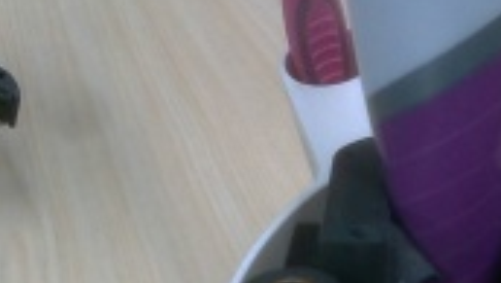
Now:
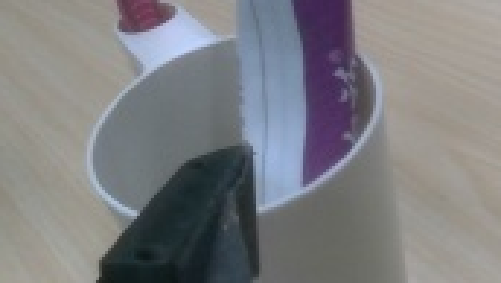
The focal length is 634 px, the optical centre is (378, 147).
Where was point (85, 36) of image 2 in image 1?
out of view
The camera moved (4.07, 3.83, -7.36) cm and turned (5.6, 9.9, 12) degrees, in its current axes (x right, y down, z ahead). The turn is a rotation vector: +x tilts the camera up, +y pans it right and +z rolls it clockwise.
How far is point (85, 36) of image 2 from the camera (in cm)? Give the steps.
Same point in image 1: out of view, so can't triangulate
Depth by eye ≈ 39.6 cm
